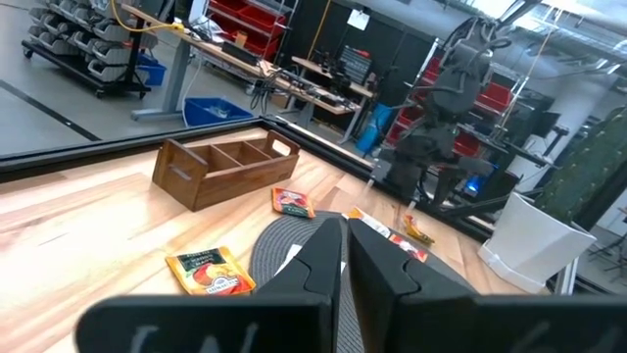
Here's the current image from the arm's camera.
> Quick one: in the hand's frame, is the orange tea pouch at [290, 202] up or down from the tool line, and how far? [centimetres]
Go 14.9 centimeters down.
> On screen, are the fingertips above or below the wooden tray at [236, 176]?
In the 2D image, the fingertips are below the wooden tray at [236, 176].
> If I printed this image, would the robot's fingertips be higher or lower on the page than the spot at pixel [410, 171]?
The robot's fingertips are lower in the image.
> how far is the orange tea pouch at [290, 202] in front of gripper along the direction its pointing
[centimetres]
Close to 36.0 centimeters.
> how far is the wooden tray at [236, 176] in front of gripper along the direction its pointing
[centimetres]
Close to 31.1 centimeters.
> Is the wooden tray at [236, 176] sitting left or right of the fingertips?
Left, judging by the image.
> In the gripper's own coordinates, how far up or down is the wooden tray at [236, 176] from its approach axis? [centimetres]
It's 8.8 centimeters down.
